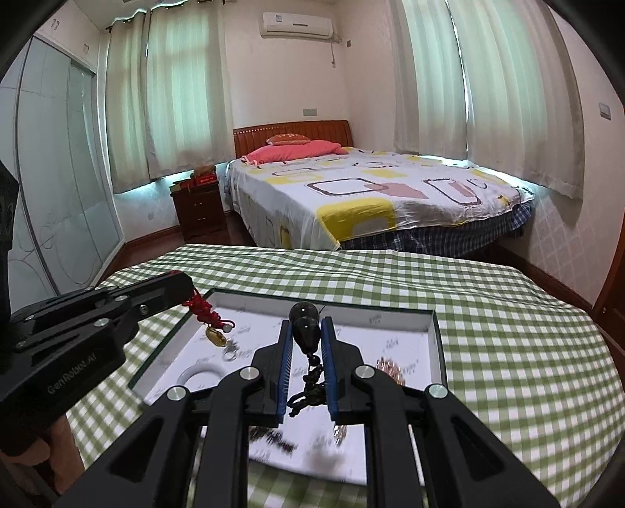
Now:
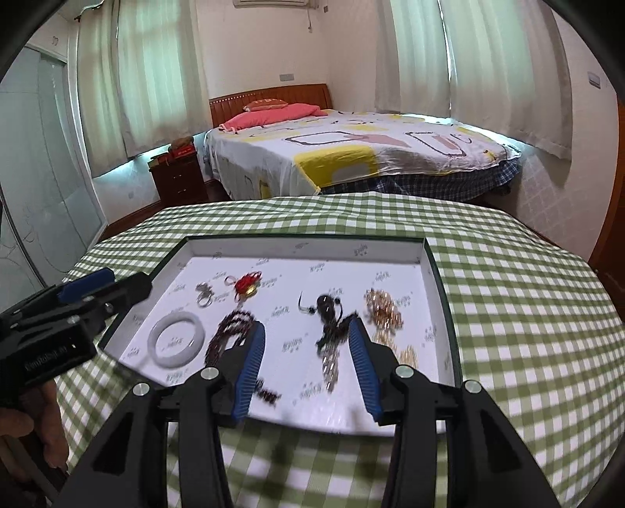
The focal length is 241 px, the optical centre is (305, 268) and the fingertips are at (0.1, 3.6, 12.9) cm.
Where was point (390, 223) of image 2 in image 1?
[404, 289]
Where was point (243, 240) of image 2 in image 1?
[267, 300]
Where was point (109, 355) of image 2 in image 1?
[135, 393]
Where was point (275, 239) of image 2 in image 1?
[297, 303]
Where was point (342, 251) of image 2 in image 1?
[358, 319]
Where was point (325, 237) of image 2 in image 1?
[343, 306]
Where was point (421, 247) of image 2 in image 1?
[429, 318]
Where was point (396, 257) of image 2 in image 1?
[406, 326]
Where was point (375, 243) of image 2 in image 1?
[388, 313]
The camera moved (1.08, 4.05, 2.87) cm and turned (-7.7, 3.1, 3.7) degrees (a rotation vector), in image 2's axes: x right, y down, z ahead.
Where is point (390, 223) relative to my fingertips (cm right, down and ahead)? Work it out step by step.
In image 1: (404, 289)
Lens distortion: too large to triangulate
Estimated depth ~ 33.5 cm
Right of the camera ~ 12.6 cm
Down from the camera ~ -6.6 cm
From the fingertips = (right, down, depth) - fingertips = (12.6, -6.6, 33.5) - (0.1, 3.6, 12.9) = (12.5, -10.2, 20.6) cm
Between the fingers? no
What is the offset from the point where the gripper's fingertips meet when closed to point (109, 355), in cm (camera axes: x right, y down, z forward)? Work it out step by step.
In image 1: (135, 393)
Lens distortion: too large to triangulate
Estimated depth ~ 17.1 cm
Right of the camera ~ -20.0 cm
Down from the camera ~ 8.8 cm
From the fingertips = (right, down, depth) - fingertips = (-20.0, 8.8, 17.1) - (0.1, 3.6, 12.9) = (-20.1, 5.2, 4.2) cm
Between the fingers? no
